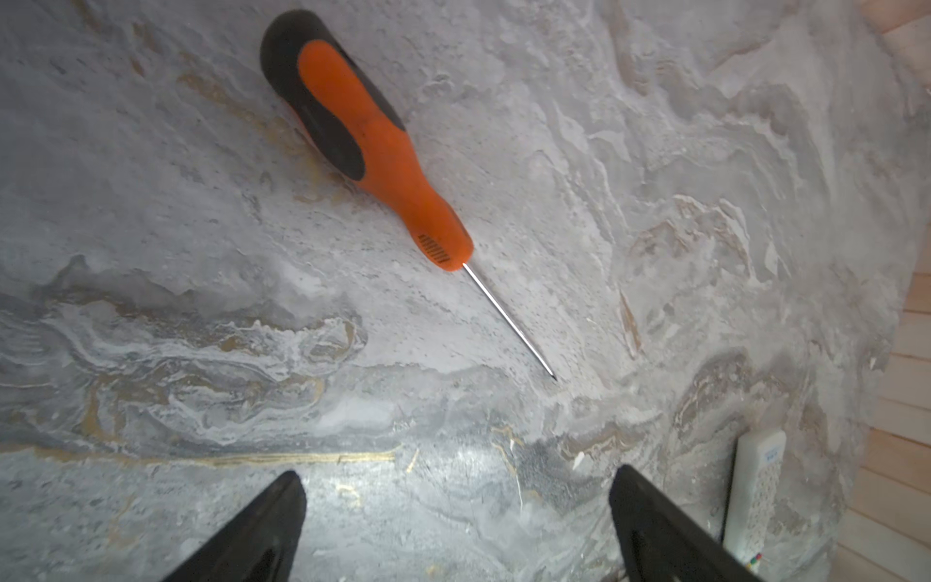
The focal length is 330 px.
Which vertical edge of the frame is not the closest one to the white remote control at 761,445, left or right?
left

Where, left or right, would the white remote control at 761,445 be in a left-right mirrored copy of the picture?
left

